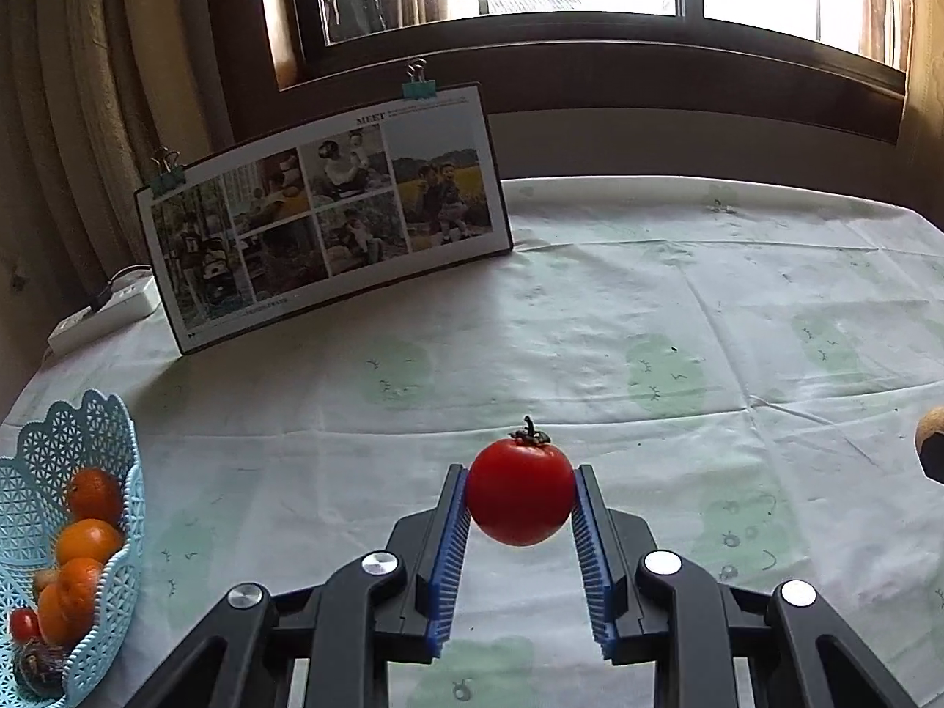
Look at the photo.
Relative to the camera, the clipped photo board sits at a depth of 0.303m.
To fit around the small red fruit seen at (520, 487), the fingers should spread 0.027m.
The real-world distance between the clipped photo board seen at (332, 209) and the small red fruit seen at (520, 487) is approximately 0.286m.
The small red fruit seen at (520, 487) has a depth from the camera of 0.101m.
